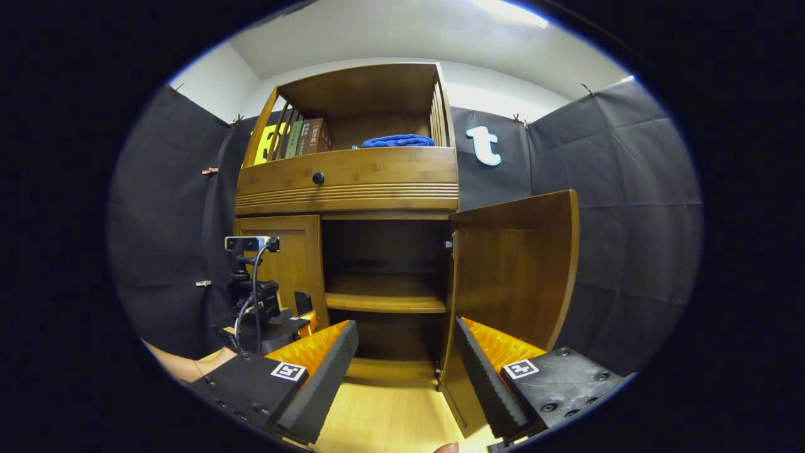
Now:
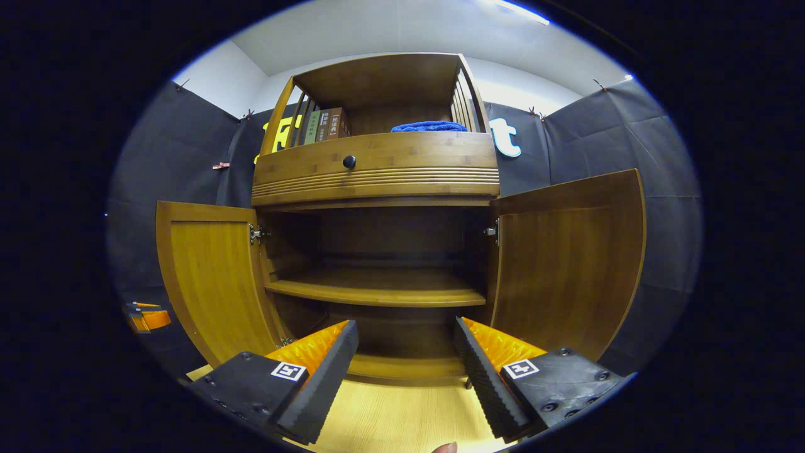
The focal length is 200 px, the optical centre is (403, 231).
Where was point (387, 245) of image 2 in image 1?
[363, 252]
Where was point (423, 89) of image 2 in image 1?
[402, 99]
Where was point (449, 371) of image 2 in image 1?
[419, 373]
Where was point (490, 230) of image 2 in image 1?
[448, 243]
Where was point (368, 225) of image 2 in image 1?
[345, 233]
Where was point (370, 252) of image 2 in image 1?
[347, 258]
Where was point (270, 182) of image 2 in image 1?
[251, 193]
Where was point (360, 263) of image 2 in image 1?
[337, 269]
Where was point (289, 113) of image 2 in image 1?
[274, 121]
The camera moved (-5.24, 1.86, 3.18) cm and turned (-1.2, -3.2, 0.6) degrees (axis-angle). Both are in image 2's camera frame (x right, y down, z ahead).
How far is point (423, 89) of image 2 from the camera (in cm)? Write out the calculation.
In image 1: (402, 99)
Lens distortion: too large to triangulate
Depth by eye ≈ 59.1 cm
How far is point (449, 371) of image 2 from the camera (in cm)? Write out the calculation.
In image 1: (419, 373)
Lens distortion: too large to triangulate
Depth by eye ≈ 43.1 cm
